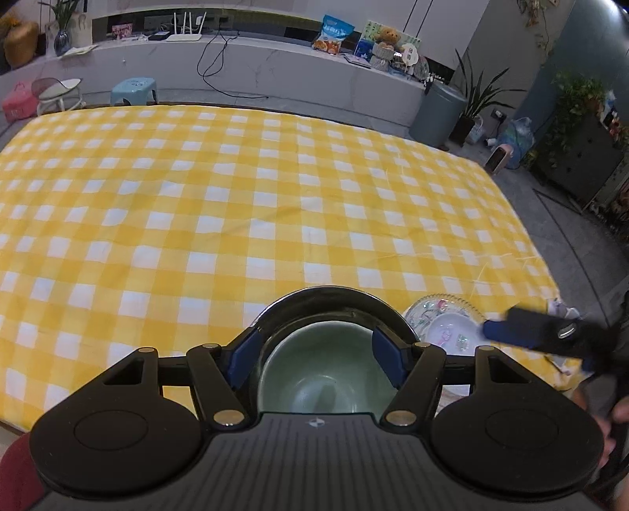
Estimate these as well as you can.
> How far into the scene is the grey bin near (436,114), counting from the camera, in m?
approximately 1.462 metres
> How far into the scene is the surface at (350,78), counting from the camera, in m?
approximately 1.445 metres
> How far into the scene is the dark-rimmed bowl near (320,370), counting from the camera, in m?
approximately 0.151 metres
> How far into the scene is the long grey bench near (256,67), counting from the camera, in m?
approximately 1.336 metres
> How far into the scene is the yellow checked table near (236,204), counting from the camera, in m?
approximately 0.353 metres
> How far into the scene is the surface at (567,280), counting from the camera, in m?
approximately 1.272 metres
